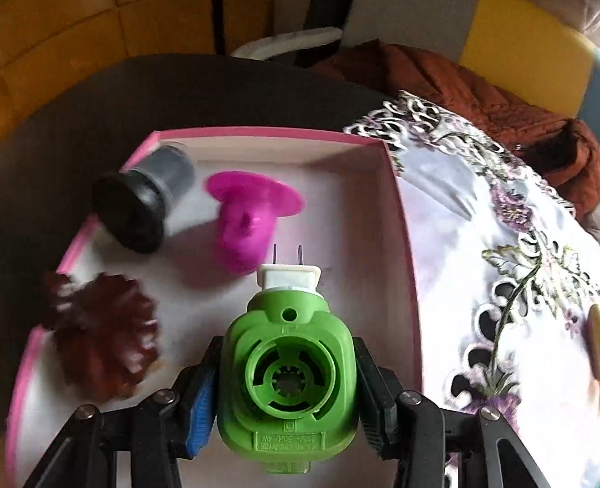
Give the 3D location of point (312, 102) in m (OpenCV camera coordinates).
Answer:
(0.015, -0.163, 0.292)

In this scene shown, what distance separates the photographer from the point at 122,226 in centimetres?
14.3

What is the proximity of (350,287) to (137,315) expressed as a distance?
0.108 m

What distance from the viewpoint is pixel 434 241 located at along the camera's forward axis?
181mm

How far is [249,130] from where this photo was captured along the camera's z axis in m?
0.199

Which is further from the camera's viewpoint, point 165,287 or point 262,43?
point 262,43

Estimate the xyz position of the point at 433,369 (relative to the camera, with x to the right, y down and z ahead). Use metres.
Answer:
(0.074, 0.067, 0.130)

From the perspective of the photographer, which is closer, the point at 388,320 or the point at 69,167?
the point at 388,320

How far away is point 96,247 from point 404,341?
0.612 feet

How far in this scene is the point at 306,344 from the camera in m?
0.084

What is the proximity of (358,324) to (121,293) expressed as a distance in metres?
0.117

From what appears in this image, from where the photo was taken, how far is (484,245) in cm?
18.7

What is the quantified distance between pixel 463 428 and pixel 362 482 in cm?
6.2

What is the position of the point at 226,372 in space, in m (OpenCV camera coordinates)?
(-0.025, 0.043, 0.086)

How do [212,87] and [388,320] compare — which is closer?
[388,320]

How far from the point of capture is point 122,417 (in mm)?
61

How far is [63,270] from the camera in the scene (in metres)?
0.117

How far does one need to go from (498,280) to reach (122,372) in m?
0.235

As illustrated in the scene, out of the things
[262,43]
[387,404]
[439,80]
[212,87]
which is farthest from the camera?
[262,43]

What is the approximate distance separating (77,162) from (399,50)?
0.692 metres

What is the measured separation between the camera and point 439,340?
0.459 ft

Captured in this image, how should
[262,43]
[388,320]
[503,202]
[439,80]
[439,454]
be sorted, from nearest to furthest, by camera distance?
[439,454] → [388,320] → [503,202] → [439,80] → [262,43]

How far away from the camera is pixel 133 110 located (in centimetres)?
29.5
